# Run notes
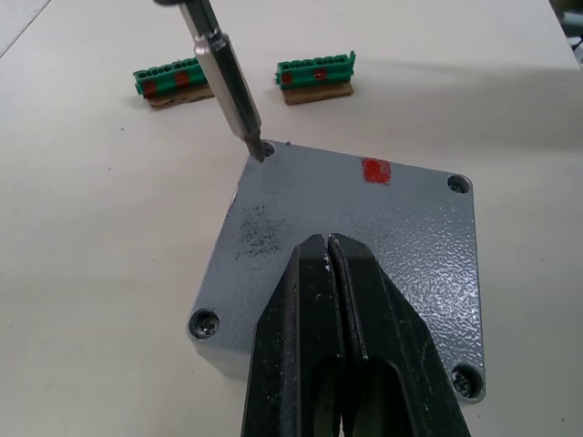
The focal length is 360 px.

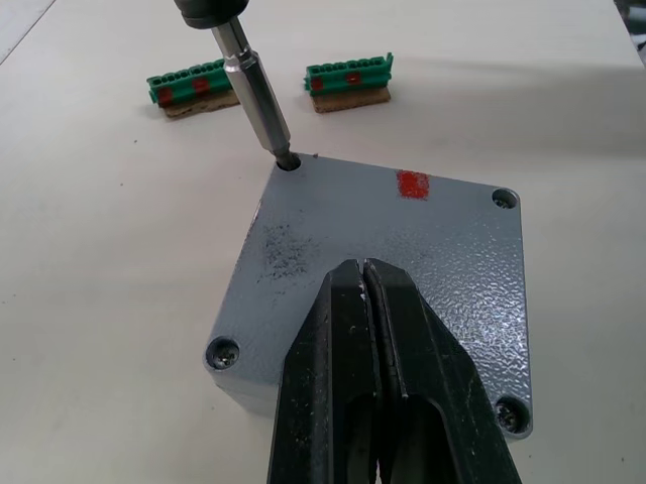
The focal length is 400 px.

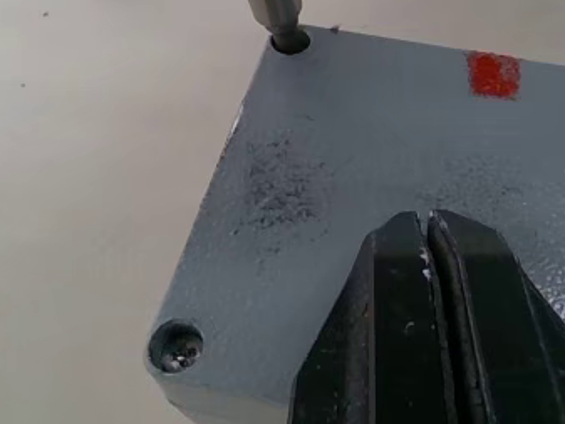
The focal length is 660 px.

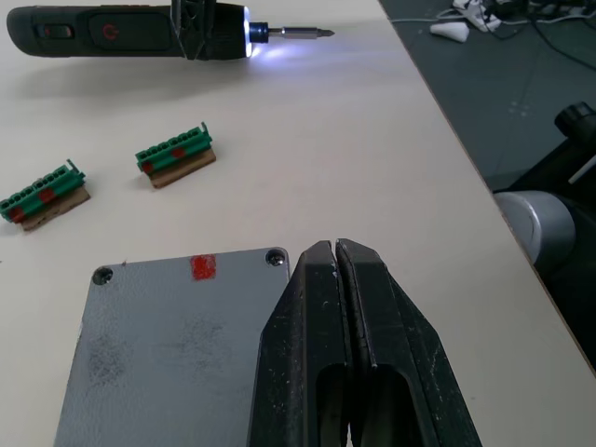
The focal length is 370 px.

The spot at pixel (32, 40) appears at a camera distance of 9.5 inches.
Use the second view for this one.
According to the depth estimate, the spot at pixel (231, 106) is 8.2 inches from the camera.
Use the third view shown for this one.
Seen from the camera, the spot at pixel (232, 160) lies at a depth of 4.3 inches.
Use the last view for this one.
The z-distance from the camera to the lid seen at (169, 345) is 4.6 inches.
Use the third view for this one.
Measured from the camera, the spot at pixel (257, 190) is 4.2 inches away.
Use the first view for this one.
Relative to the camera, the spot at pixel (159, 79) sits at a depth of 7.6 inches.
